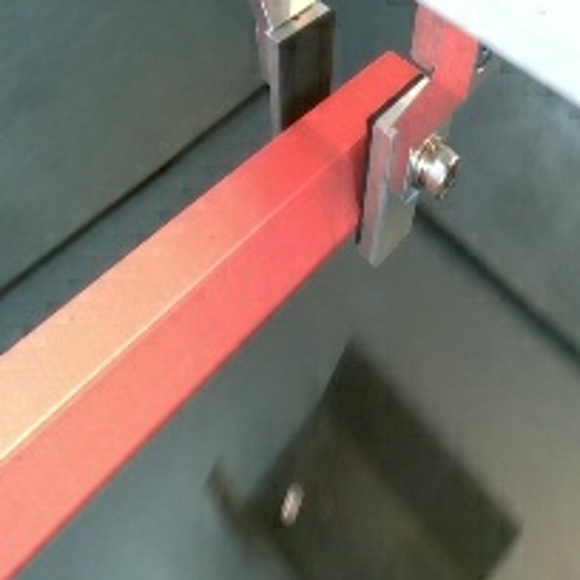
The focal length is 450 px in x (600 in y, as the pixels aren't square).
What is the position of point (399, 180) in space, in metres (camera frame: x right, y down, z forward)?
(0.032, -0.024, 0.130)

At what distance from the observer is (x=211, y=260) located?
0.115 metres

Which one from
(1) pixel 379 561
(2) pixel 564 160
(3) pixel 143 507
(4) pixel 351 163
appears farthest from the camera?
(2) pixel 564 160

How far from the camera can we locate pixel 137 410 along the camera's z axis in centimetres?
11.1

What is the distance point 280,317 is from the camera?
32.3 centimetres

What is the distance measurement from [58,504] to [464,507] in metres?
0.206

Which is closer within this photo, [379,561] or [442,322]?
[379,561]

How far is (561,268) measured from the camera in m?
0.300

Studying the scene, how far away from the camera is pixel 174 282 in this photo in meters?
0.111

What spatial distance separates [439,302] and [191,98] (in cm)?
24.3

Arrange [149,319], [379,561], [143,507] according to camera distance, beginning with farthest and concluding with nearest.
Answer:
[143,507] → [379,561] → [149,319]

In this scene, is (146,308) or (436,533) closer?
(146,308)

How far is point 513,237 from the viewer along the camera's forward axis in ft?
1.036

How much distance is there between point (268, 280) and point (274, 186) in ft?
0.067

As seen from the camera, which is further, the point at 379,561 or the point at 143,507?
the point at 143,507

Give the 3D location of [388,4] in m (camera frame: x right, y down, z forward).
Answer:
(0.081, -0.178, 0.361)

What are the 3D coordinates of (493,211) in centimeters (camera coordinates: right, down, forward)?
(15.1, -4.4, 32.2)

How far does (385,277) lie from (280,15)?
0.220m

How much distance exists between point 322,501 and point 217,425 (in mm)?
77

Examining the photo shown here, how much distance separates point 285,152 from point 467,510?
18.6 cm

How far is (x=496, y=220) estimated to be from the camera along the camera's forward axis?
1.055 feet

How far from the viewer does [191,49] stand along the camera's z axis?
0.382 meters

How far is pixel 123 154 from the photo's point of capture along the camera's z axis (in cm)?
36.2
